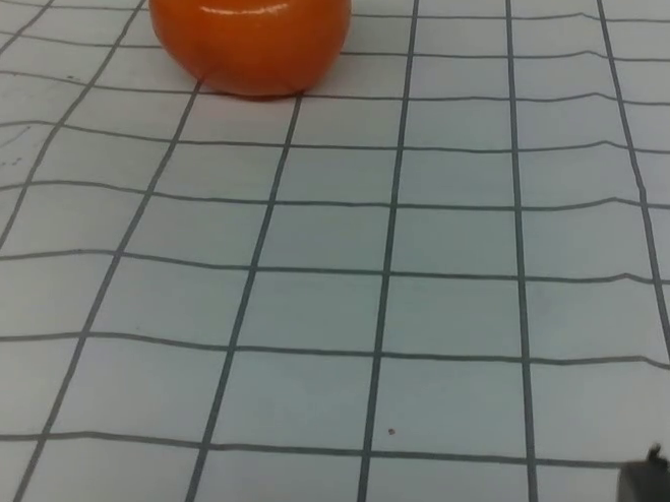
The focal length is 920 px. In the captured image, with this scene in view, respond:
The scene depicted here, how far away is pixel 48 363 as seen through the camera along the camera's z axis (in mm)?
303

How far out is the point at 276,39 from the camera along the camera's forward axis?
0.39 metres

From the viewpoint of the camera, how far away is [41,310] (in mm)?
322

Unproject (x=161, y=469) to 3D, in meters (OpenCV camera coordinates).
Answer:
(-0.050, 0.063, 0.267)

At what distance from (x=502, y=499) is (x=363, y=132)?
0.19 m

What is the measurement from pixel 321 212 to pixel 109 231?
0.08m

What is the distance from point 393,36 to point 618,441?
260mm

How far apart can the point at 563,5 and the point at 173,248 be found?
0.25m

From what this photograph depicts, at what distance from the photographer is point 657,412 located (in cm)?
27.3

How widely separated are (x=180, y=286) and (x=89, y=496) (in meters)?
0.09

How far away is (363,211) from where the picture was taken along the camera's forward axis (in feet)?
1.17

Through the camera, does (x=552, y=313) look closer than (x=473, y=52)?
Yes

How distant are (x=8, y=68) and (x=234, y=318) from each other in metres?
0.20

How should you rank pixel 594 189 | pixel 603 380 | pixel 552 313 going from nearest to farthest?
1. pixel 603 380
2. pixel 552 313
3. pixel 594 189

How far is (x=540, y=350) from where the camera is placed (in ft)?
0.97

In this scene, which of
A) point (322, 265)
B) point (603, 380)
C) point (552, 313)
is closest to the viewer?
point (603, 380)

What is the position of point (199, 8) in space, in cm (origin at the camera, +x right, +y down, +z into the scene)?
(-5.5, -9.8, 38.7)

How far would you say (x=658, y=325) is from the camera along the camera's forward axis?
0.984 ft

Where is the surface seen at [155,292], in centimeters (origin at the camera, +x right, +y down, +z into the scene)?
(-6.3, 1.5, 32.6)

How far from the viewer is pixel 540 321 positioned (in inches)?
12.01

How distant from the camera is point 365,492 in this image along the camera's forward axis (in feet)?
0.84

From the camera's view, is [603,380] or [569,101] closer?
[603,380]
